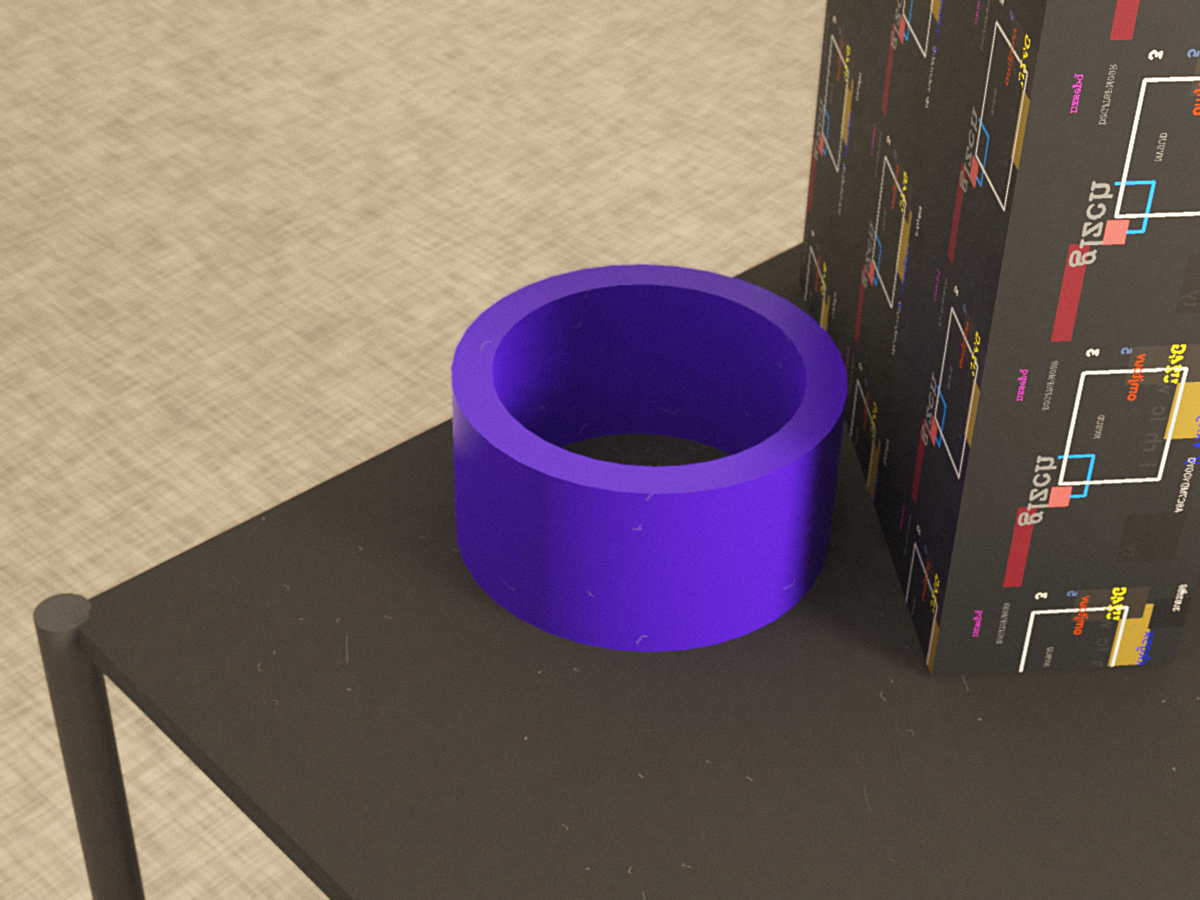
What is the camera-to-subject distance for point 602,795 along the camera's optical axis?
427 millimetres

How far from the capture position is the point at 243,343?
3.645 feet

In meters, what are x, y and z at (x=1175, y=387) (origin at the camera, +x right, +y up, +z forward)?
(0.121, 0.013, 0.412)

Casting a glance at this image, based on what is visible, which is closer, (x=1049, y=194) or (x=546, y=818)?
(x=1049, y=194)

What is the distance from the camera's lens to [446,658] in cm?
46.0

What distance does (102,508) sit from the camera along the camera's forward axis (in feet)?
3.255

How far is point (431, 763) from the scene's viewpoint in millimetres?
433

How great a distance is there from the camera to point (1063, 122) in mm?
370

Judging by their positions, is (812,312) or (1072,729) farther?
(812,312)

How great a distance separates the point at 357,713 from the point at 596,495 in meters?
0.074

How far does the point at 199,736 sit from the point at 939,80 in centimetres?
21.9

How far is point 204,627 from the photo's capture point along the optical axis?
0.467m

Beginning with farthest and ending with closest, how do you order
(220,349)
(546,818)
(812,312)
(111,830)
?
(220,349), (812,312), (111,830), (546,818)

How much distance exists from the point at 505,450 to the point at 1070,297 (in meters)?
0.131

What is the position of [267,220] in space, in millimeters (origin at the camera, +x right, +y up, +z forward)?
(-207, 143, 1218)

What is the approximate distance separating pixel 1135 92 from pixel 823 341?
0.130 metres

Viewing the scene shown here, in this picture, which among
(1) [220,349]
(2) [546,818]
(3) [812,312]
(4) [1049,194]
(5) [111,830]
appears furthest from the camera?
(1) [220,349]

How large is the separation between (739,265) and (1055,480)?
0.773 metres

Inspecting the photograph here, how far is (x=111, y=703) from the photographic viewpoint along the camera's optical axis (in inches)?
34.76

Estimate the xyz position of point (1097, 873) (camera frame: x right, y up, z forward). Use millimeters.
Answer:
(105, -89, 412)

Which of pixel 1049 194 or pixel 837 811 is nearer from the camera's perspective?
pixel 1049 194

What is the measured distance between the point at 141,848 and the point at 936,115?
52.6cm

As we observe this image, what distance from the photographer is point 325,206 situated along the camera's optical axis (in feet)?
4.045
